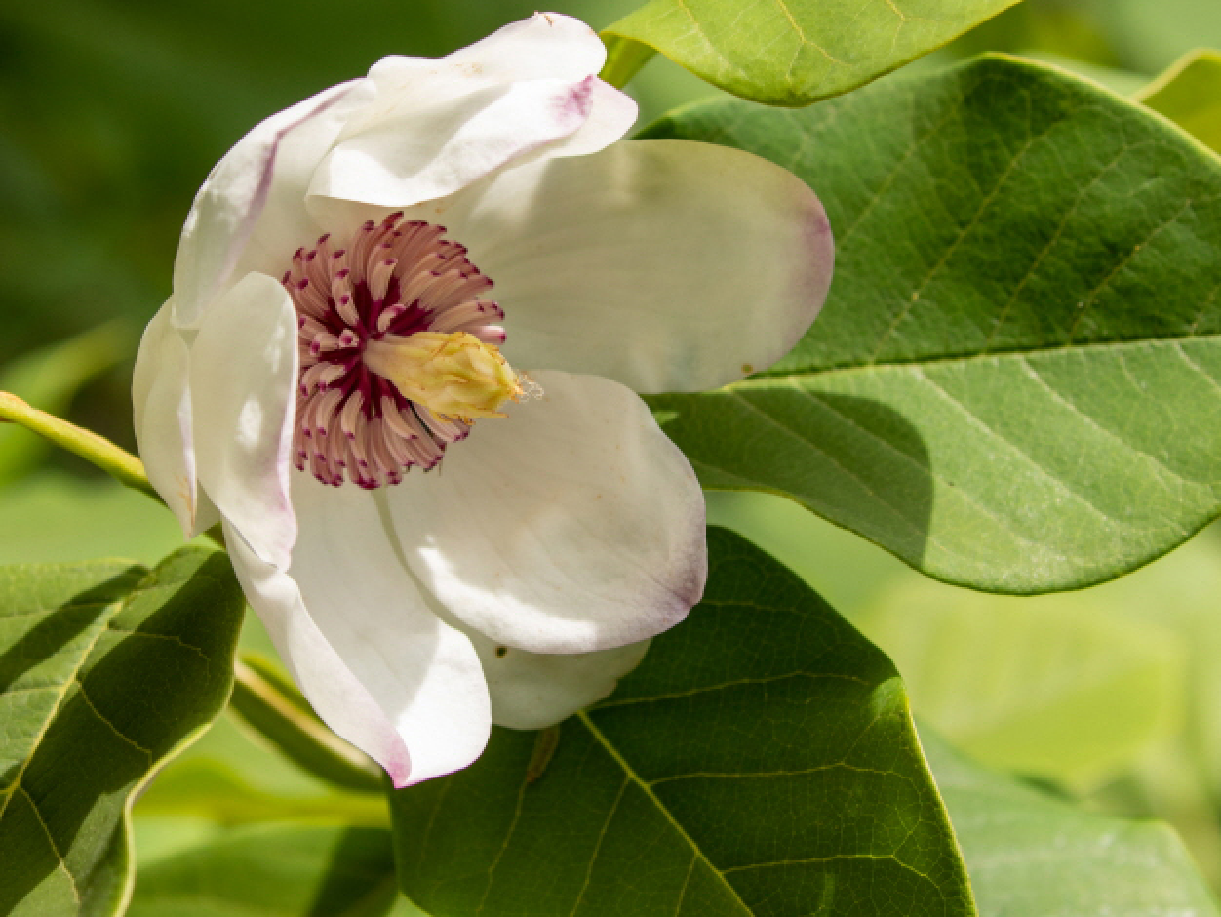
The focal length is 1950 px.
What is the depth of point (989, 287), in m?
0.24
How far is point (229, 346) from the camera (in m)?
0.20
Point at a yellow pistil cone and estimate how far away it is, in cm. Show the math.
Pixel: (447, 373)
Edges: (363, 352), (521, 393)
Size in the image = √((521 - 363)² + (393 - 352)²) = 163 px
Physical size ≈ 2.0 cm
Distance = focal length × physical size / size in the image = 1950 × 2.0 / 163 = 23.9 cm
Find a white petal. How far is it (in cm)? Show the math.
Pixel: (648, 260)
Edges: (424, 215), (827, 274)
Size in the image = √((827 - 424)² + (274 - 215)²) = 407 px
Physical size ≈ 4.9 cm
Distance = focal length × physical size / size in the image = 1950 × 4.9 / 407 = 23.5 cm
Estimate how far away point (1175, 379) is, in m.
0.23
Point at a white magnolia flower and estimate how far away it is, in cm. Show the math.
Pixel: (461, 379)
Edges: (336, 726), (593, 36)
Size in the image = √((593 - 336)² + (726 - 36)²) = 736 px
Physical size ≈ 8.6 cm
Distance = focal length × physical size / size in the image = 1950 × 8.6 / 736 = 22.8 cm
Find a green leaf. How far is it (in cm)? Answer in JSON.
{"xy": [1030, 328], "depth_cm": 24.0}
